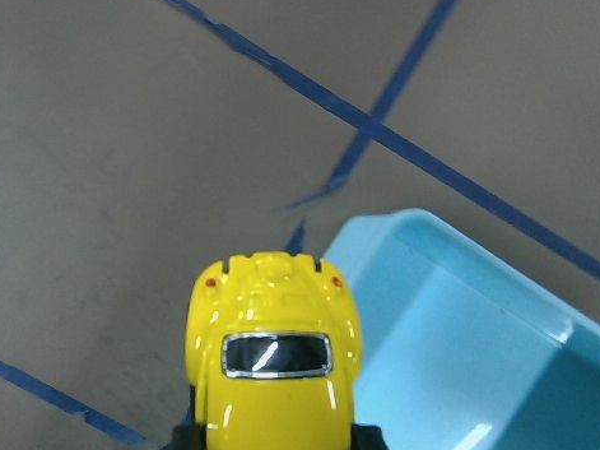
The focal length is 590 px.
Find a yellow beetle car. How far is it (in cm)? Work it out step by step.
Location: (273, 323)
Edge pixels: (195, 402), (353, 402)
Size in pixels = 353 - 195 = 158 px
Actual size ≈ 4.0 cm
Distance from the camera = focal length × actual size / size in pixels = 590 × 4.0 / 158 = 14.9 cm
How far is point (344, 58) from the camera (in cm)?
33.9
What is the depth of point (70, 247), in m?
0.352
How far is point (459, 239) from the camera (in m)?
0.265
